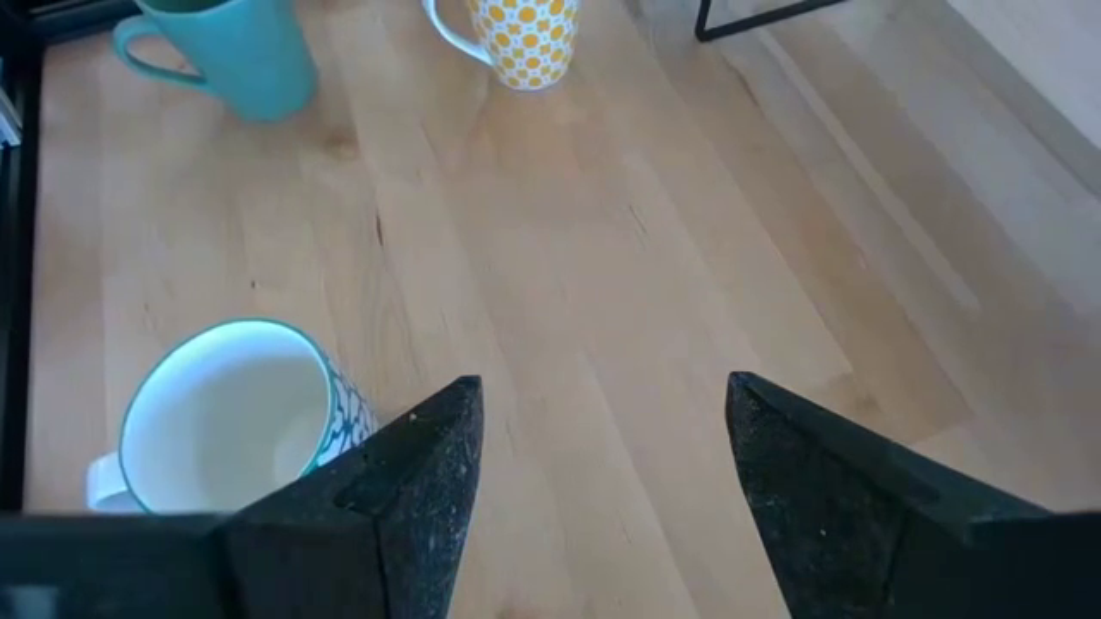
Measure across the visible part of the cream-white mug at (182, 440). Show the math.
Real span ≈ 10.8 cm
Endpoints: (88, 491), (331, 362)
Span in pixels = √((331 - 88)² + (491 - 362)²) = 275 px
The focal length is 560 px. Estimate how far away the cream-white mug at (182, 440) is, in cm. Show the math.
Distance = focal length · real span / span in pixels = 560 · 10.8 / 275 = 22.0 cm
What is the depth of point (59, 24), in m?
0.465
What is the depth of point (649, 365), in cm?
33.0
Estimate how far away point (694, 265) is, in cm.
35.6
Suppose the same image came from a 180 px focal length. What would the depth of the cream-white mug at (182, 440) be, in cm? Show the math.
Distance = focal length · real span / span in pixels = 180 · 10.8 / 275 = 7.1 cm
